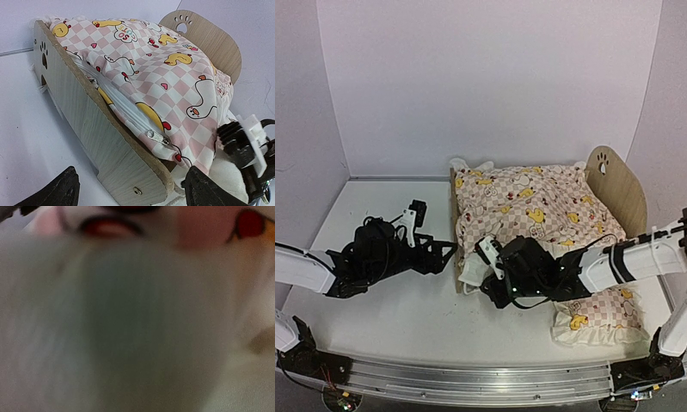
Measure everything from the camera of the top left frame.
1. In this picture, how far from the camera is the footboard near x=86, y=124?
about 0.170m
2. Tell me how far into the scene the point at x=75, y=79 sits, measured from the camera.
about 0.154m
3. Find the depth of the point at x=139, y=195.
about 0.138m
